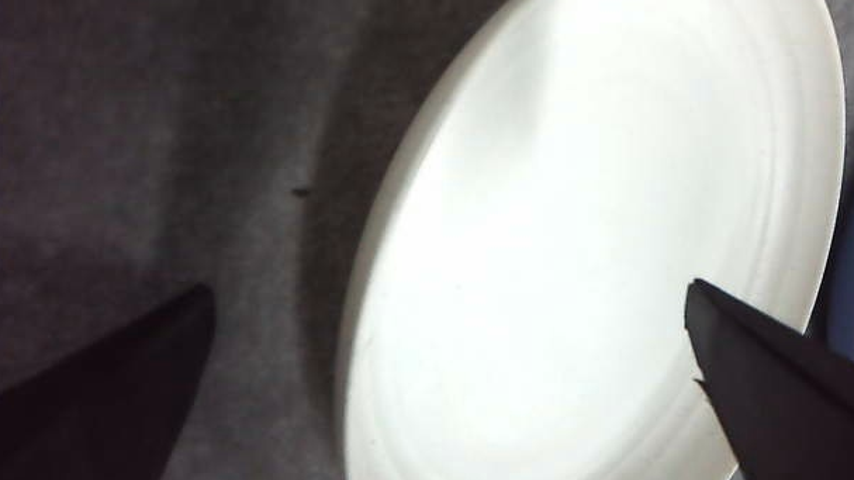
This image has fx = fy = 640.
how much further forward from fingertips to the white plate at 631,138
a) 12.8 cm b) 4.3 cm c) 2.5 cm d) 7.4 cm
d
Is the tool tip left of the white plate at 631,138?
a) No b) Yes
b
